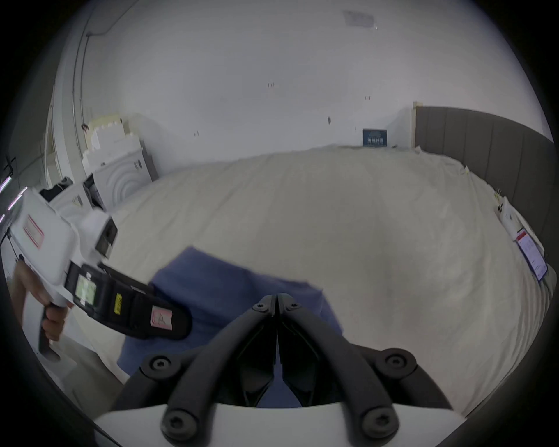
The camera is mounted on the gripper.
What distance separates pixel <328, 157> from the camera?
669 mm
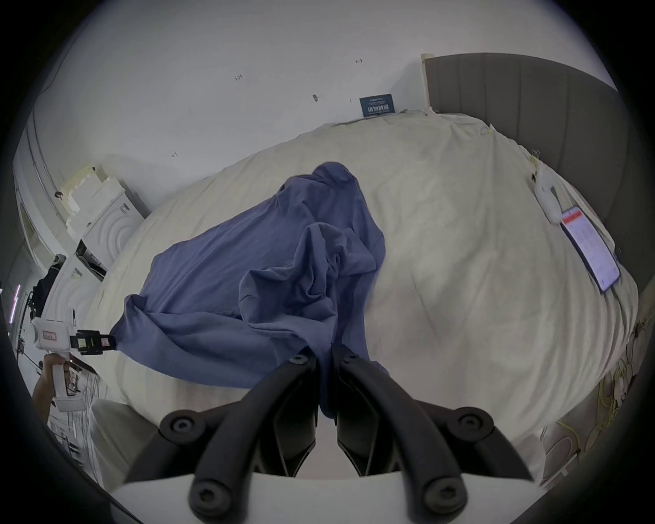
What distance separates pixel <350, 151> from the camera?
469 mm
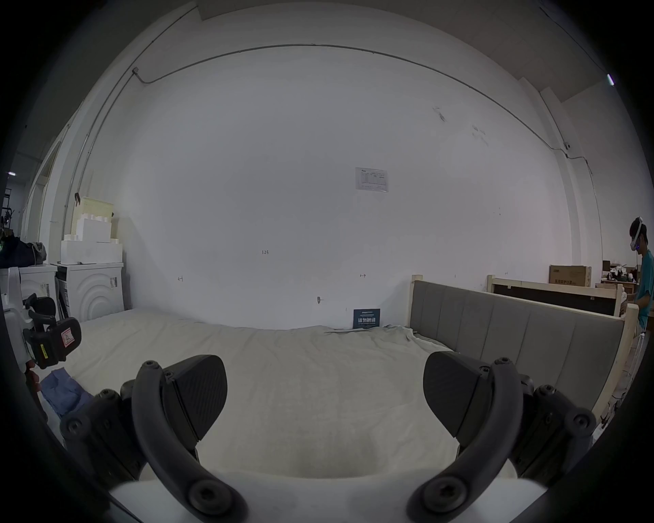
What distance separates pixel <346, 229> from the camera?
1195 mm
